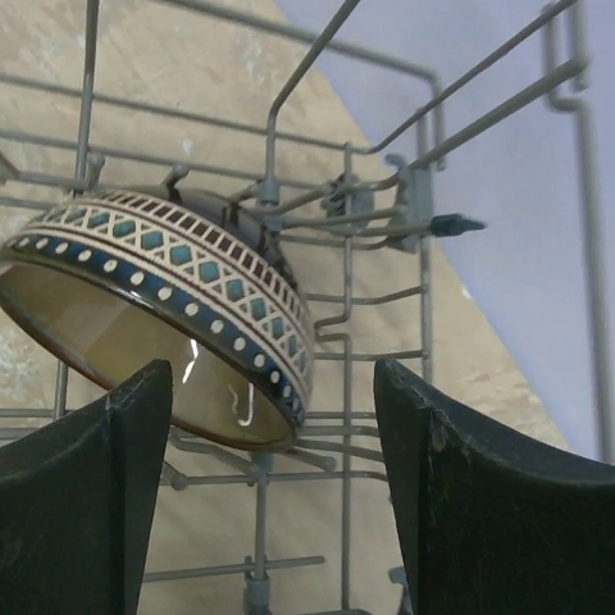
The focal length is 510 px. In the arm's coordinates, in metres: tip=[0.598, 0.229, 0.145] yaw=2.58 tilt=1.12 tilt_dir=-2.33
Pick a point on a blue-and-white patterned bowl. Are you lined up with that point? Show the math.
Blue-and-white patterned bowl: at (167, 309)
Where the gripper would land, going straight down: (272, 367)
Error right in the picture ≈ -0.034 m
Error up in the picture ≈ 0.013 m
Picture right, in the arm's axes = (cos(yaw), sin(yaw)) = (cos(2.58), sin(2.58)) = (-0.846, 0.533)
Picture up, in the arm's axes = (-sin(yaw), cos(yaw)) = (-0.533, -0.846)
Move = error right × picture right + error up × picture up = -0.034 × (-0.846, 0.533) + 0.013 × (-0.533, -0.846) = (0.022, -0.029) m
New position = tip + move = (0.598, 0.229) + (0.022, -0.029) = (0.620, 0.200) m
Length of the move = √(0.022² + (-0.029)²) = 0.036 m
Lined up (within 0.02 m)? 0.036 ≥ 0.02, so no
